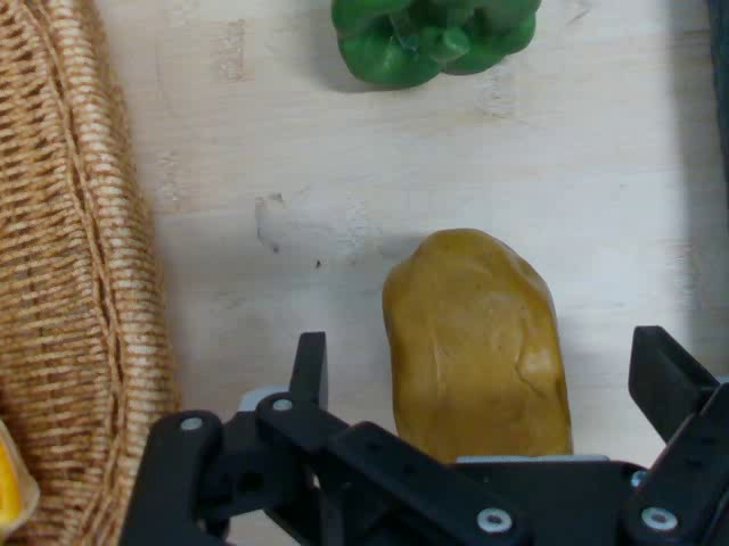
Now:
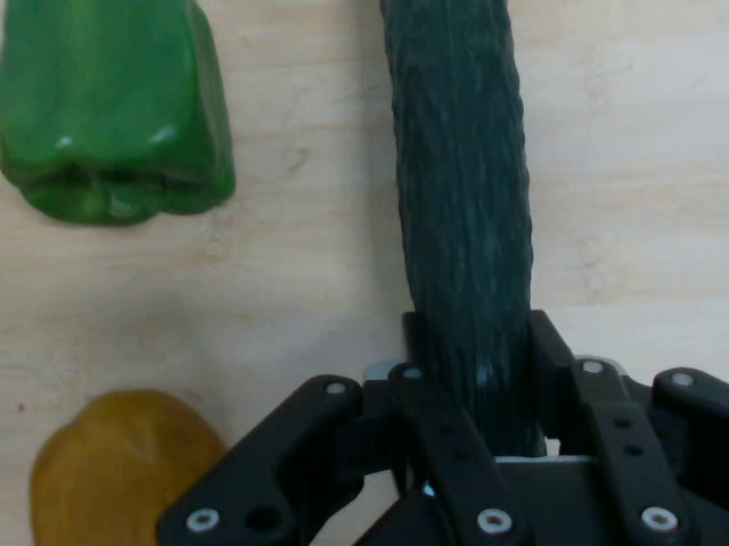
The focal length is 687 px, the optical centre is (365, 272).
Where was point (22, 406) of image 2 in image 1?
[318, 262]
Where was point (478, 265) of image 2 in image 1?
out of view
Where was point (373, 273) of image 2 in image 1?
[665, 124]
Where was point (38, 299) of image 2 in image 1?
[326, 161]
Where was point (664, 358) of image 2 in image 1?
out of view
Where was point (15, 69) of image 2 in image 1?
out of view
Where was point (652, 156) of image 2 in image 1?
out of view
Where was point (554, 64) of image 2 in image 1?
out of view
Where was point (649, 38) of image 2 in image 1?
out of view
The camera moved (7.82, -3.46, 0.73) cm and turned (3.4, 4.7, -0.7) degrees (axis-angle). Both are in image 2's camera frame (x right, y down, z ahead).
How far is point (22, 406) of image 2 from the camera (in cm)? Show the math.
Same point in image 1: (318, 262)
Lens distortion: small
Corrected for the turn = (318, 262) rotated by (-3.4, -4.7, 0.7) degrees = (261, 302)
Disparity in x = 261 - 22 = 239 px
Pixels from centre = 261 - 365 = -104 px
Depth = (focal length · move right - pixels from centre · move ahead) / disparity = (687 · 7.82 - (-104) · 0.73) / 239 = (5372.34 - (-75.92)) / 239 = 5448.26 / 239 = 22.8 cm
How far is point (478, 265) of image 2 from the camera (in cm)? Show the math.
Same point in image 1: out of view, so can't triangulate
Depth ≈ 17.6 cm
